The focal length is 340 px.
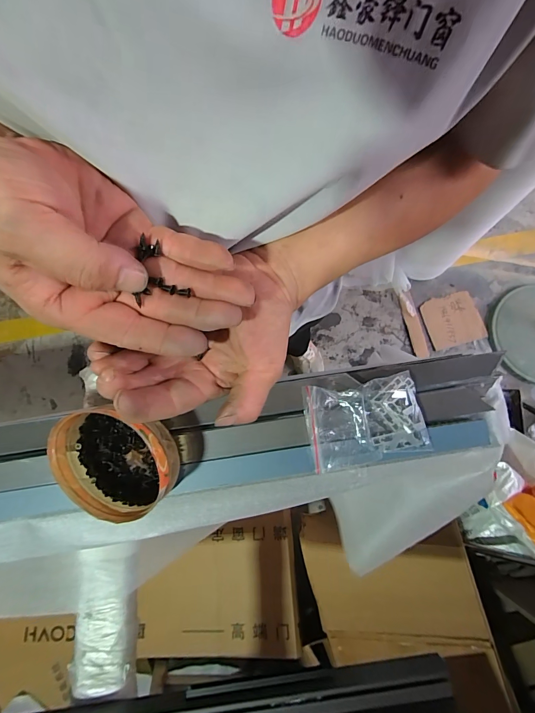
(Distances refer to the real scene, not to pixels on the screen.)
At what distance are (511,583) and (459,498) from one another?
929 millimetres

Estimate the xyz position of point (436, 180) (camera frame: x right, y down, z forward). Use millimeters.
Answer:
(128, -133, 255)

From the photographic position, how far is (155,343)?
200mm

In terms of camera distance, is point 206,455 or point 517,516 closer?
point 206,455

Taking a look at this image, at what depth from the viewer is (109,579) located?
45.6 centimetres

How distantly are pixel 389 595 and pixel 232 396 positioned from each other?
3.157ft

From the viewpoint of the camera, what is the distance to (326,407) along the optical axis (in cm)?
35.9

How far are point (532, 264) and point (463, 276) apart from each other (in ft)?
0.921

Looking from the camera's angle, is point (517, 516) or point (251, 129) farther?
point (517, 516)

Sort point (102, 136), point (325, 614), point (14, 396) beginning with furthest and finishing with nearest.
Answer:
point (14, 396)
point (325, 614)
point (102, 136)

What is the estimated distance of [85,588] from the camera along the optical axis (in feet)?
1.485

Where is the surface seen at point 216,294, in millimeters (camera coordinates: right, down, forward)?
(-31, -38, 206)

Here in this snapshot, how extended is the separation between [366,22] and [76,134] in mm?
155

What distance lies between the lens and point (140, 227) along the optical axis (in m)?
0.207

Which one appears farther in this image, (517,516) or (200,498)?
(517,516)

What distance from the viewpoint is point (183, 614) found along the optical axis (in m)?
1.067

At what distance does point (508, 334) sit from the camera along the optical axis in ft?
4.728

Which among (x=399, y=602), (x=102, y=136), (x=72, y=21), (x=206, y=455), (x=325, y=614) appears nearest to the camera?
(x=72, y=21)

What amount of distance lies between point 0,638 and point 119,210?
1.558 metres

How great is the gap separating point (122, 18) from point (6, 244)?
11.2cm

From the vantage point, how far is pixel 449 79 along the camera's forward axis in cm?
16.6

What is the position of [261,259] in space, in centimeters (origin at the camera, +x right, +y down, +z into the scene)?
(-0.4, -7.2, 25.1)

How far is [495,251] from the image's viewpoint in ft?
4.947
